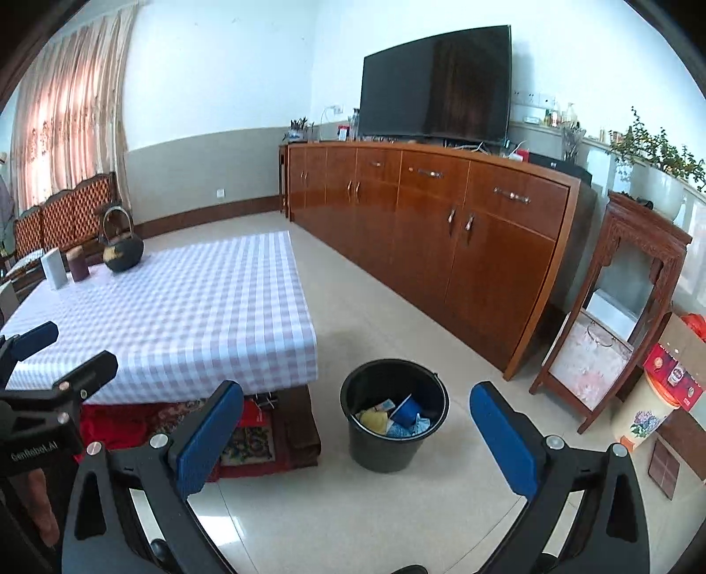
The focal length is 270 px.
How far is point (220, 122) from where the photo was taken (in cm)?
204.8

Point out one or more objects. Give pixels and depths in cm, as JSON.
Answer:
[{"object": "black bucket", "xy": [392, 446], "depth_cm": 50.8}, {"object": "checked table", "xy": [185, 310], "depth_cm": 44.1}]

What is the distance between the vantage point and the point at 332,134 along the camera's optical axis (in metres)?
2.201

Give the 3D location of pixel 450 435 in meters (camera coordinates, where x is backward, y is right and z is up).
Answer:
(-0.728, 0.291, -0.402)

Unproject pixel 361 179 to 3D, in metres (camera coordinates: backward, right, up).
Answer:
(-1.409, 0.030, 0.700)

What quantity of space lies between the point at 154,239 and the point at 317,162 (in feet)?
6.123

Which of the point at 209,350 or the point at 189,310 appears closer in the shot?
the point at 209,350

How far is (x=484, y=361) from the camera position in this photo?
101.3 centimetres

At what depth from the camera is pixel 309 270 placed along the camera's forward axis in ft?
5.308

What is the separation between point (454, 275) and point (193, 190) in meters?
2.653

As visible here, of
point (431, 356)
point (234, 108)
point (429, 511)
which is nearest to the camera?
point (429, 511)

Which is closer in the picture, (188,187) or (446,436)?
(446,436)

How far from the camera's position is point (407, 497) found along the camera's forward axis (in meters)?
0.562

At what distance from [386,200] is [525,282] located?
2.577 ft

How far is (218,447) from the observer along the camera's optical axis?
3.21 inches

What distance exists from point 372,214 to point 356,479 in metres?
1.247

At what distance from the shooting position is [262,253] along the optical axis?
0.666 meters

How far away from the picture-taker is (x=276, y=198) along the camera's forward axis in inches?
110.50
